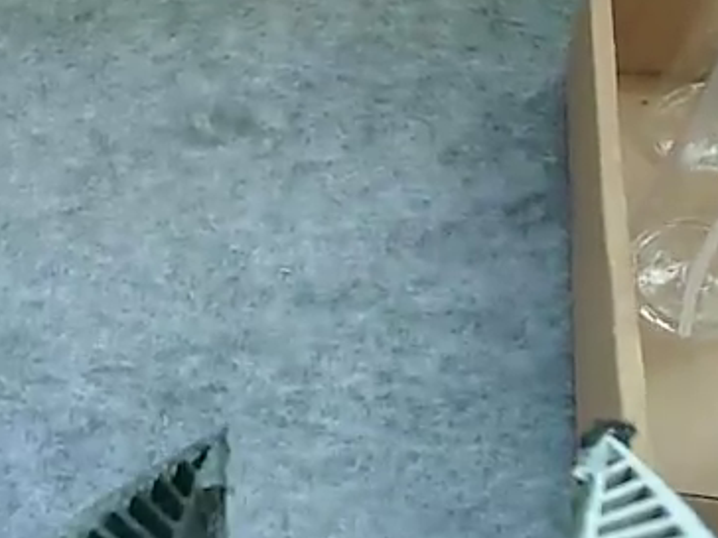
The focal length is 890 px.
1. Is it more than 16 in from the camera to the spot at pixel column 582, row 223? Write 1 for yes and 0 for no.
0
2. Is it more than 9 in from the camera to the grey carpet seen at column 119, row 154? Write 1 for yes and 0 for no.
1
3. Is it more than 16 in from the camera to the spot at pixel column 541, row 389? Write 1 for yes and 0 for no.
0
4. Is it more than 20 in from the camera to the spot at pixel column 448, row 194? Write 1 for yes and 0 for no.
0
